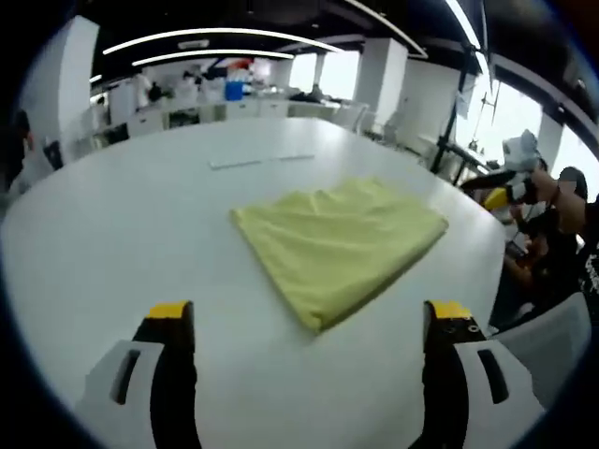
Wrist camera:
Q1. is the spot at pixel (x=477, y=232) more distant from the lens than the folded yellow garment at (x=342, y=243)
A1. Yes

Q2. Distance of the spot at pixel (x=408, y=139) from the lens? Reply in plain English.
A2. Approximately 4118 mm.

Q3. Need depth of the spot at pixel (x=276, y=359) from the camera. Reply in plain English.
A3. It's roughly 143 mm from the lens.

Q4. From where this photo was taken, how far away is the spot at pixel (x=274, y=61)? Reply in plain English.
A4. I'd estimate 4874 mm.

Q5. Could you work out the distance between the folded yellow garment at (x=342, y=243) and the spot at pixel (x=408, y=139)? Reply in plain English.
A5. approx 4966 mm

